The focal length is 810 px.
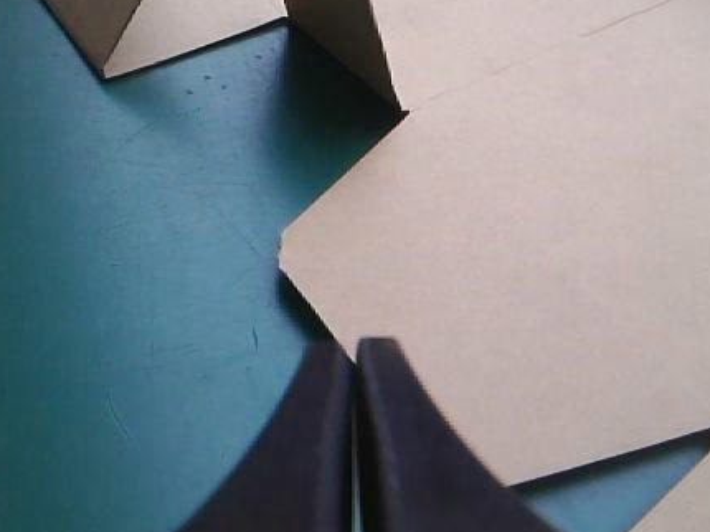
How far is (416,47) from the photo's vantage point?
416 mm

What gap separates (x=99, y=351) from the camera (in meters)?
0.30

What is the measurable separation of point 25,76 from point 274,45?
12.1 cm

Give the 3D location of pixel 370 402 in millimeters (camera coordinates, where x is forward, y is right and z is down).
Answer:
(98, 2, 16)

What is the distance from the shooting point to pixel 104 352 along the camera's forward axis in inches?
11.73

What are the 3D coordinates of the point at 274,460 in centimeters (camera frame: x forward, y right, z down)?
(8.7, -0.8, 2.0)

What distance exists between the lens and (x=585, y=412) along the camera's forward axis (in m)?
0.30

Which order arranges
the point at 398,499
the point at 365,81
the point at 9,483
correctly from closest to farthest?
the point at 398,499
the point at 9,483
the point at 365,81

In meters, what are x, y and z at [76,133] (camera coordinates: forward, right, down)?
(0.363, -0.125, -0.060)

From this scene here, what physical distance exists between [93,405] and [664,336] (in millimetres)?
212

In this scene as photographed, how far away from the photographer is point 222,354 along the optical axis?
11.85 inches

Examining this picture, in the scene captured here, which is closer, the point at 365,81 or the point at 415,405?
the point at 415,405

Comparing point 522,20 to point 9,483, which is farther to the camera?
point 522,20

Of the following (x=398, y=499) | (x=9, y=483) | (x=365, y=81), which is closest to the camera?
(x=398, y=499)

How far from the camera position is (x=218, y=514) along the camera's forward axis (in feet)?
0.25

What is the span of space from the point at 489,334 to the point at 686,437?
0.07 metres

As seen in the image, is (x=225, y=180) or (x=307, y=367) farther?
(x=225, y=180)

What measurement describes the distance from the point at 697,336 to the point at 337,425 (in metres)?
0.26

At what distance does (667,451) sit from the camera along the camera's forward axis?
29.2 centimetres

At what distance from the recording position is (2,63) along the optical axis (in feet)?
1.27

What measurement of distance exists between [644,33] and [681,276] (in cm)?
16.5

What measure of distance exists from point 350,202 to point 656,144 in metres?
0.15

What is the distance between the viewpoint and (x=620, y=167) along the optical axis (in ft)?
1.23
